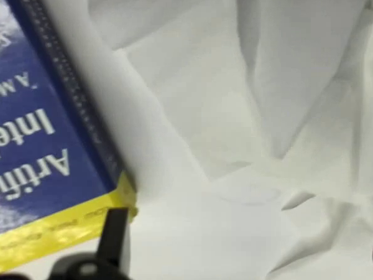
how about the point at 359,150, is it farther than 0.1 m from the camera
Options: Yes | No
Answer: Yes
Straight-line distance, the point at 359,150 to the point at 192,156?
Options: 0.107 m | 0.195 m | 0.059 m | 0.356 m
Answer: 0.107 m
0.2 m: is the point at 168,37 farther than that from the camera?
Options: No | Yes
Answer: Yes
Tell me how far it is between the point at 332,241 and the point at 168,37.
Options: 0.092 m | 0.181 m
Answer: 0.181 m
